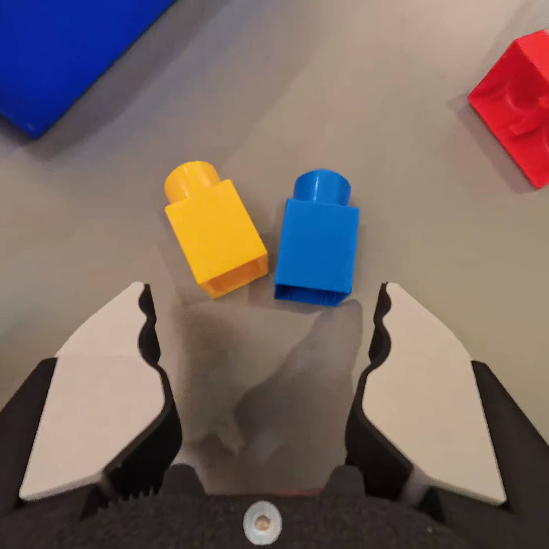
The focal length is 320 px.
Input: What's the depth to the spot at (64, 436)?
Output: 6.1 centimetres
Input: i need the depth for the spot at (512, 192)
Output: 17.6 centimetres
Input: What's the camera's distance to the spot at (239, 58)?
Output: 20.0 centimetres
